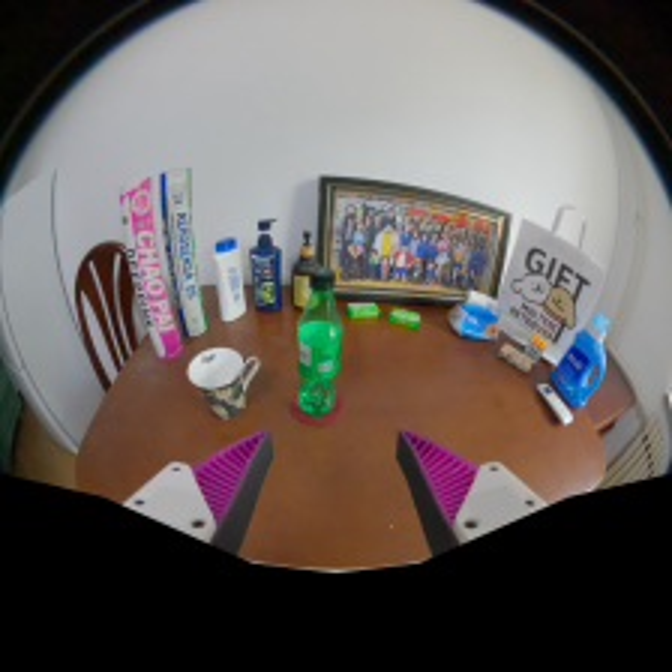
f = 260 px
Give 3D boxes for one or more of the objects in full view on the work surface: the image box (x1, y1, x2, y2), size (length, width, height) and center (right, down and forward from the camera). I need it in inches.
1. white mug: [186, 348, 261, 420]; [5.5, 3.8, 3.6]; [-6.9, 2.9, 16.8] in

